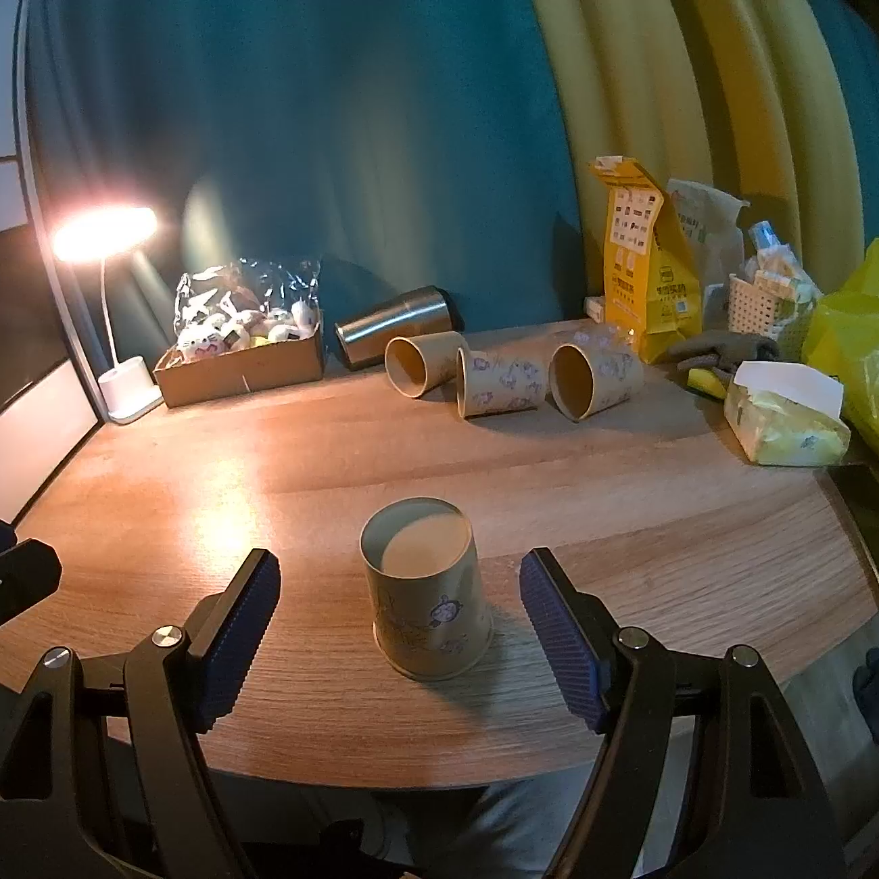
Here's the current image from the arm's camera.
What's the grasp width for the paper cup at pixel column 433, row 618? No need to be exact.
5 cm.
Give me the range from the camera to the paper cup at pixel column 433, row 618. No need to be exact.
18 cm.
